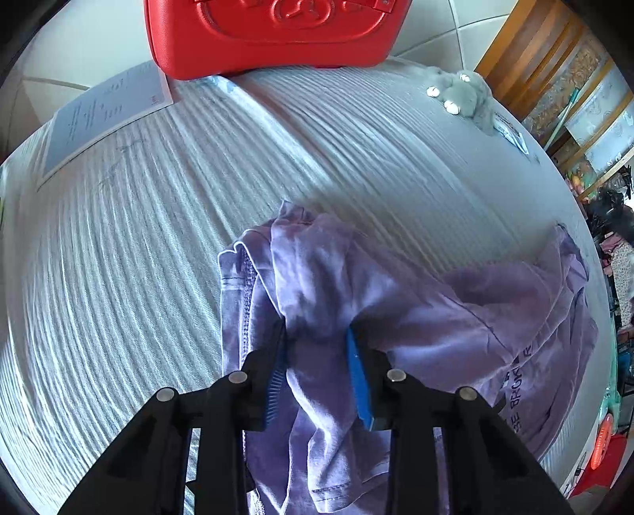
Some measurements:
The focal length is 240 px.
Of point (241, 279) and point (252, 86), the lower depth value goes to point (241, 279).
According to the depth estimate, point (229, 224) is 144 millimetres from the camera.
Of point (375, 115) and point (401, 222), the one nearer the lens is point (401, 222).
